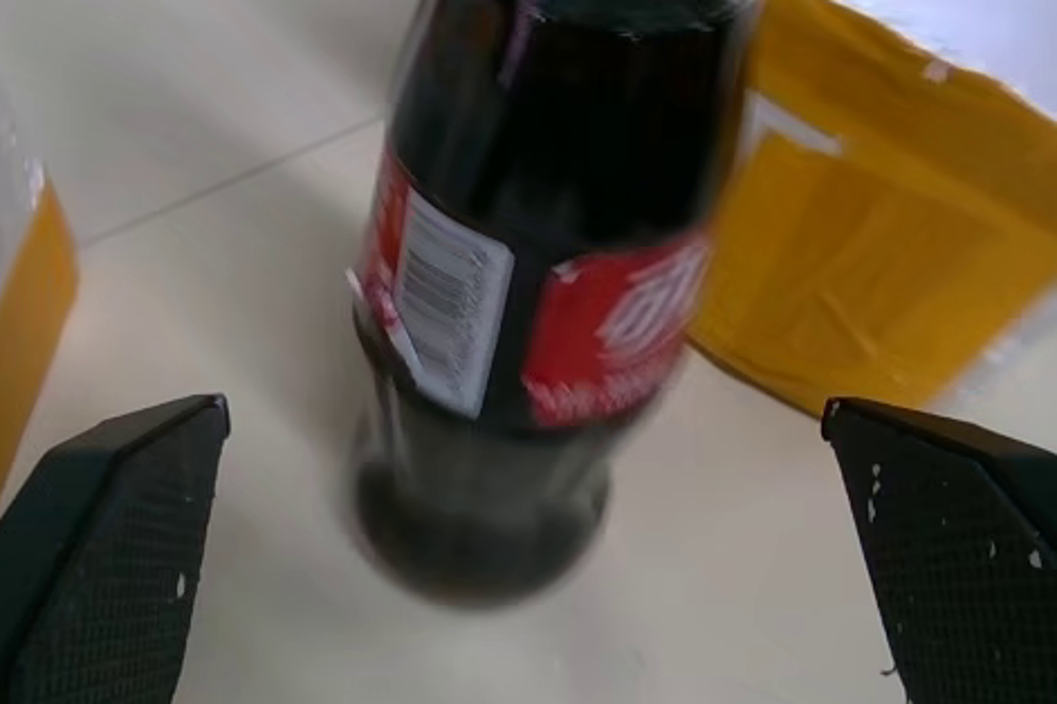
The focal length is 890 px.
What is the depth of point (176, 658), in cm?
8.4
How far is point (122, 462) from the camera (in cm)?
7.5
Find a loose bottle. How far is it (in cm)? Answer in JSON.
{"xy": [559, 151], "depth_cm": 11.7}
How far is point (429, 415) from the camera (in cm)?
15.8
